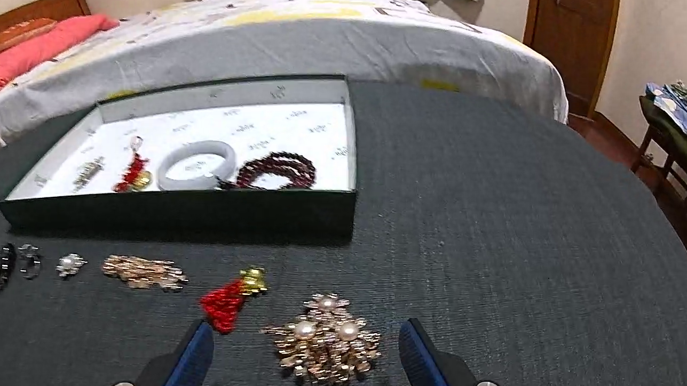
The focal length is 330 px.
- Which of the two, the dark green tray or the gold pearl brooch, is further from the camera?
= dark green tray
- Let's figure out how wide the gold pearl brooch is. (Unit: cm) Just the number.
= 4.2
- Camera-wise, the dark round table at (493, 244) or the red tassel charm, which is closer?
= red tassel charm
